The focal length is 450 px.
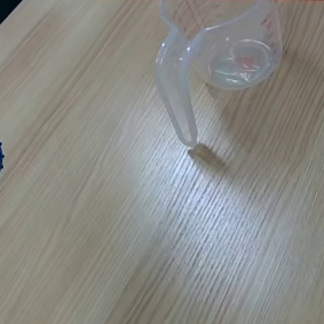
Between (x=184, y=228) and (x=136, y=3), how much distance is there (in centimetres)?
31.1

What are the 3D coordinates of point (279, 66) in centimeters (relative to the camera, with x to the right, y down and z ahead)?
(10.2, -8.2, 38.8)

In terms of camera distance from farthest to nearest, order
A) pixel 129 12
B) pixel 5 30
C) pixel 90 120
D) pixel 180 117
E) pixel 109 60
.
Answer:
pixel 5 30, pixel 129 12, pixel 109 60, pixel 90 120, pixel 180 117

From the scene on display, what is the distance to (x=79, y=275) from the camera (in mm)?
342

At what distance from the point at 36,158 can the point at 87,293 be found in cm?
15.9

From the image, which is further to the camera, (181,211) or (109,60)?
(109,60)

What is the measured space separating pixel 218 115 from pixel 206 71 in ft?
0.131

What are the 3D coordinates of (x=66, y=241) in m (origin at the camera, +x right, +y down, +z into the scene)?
(-0.076, 0.063, 0.364)

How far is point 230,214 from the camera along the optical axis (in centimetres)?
32.5

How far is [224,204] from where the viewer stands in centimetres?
33.2

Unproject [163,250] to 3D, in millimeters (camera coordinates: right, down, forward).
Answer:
(1, 63, 329)

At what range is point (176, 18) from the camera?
37.7 centimetres

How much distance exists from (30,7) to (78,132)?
0.952 feet

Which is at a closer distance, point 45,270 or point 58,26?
point 45,270

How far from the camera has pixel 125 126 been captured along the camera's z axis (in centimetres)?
41.5

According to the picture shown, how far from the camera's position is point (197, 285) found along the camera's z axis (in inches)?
12.00

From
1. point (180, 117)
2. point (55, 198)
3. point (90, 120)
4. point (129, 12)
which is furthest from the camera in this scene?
point (129, 12)

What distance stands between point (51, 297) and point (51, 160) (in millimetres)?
135

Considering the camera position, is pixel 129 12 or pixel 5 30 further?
pixel 5 30

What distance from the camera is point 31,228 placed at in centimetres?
38.6

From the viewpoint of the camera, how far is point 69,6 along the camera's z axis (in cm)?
58.5

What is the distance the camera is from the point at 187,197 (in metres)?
0.347

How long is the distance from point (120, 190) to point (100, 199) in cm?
1.9
